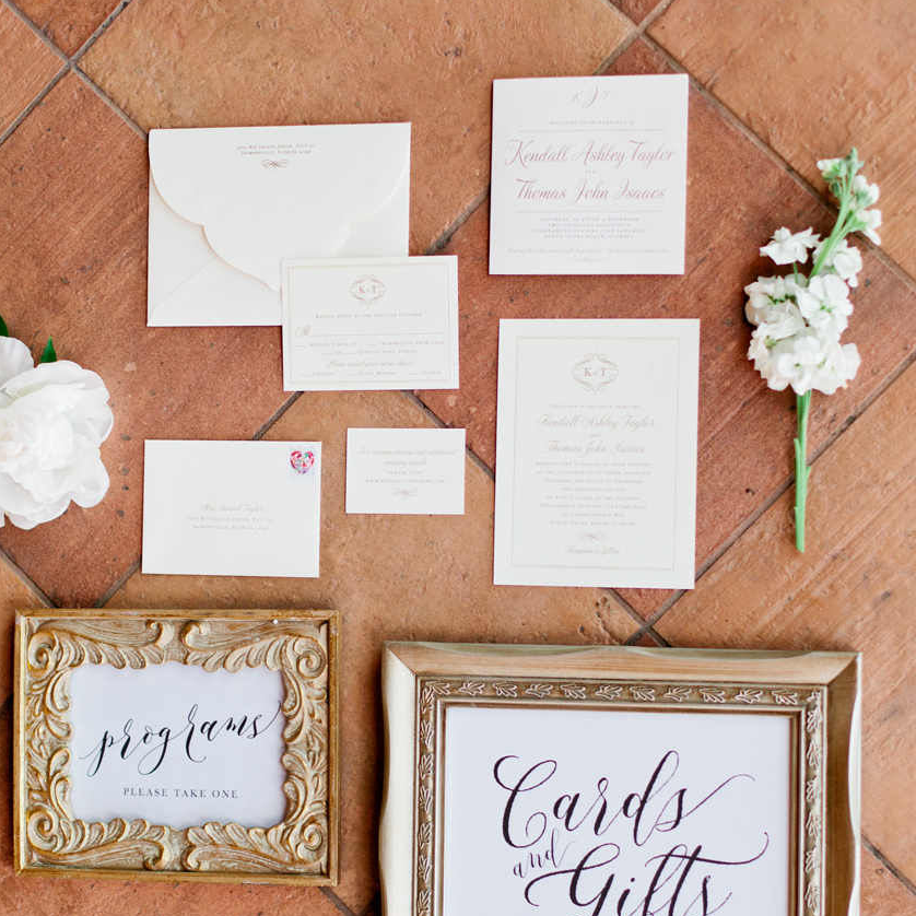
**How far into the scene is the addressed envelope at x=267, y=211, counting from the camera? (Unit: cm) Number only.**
71.3

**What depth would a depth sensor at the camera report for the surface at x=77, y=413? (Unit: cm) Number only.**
69.2

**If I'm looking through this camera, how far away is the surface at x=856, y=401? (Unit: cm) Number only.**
69.1

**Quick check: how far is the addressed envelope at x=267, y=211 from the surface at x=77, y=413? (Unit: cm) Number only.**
19.0

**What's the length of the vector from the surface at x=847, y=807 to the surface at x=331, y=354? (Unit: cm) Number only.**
45.4

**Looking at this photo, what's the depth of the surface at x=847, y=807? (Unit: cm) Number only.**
67.0

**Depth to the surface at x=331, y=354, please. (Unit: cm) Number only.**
71.3

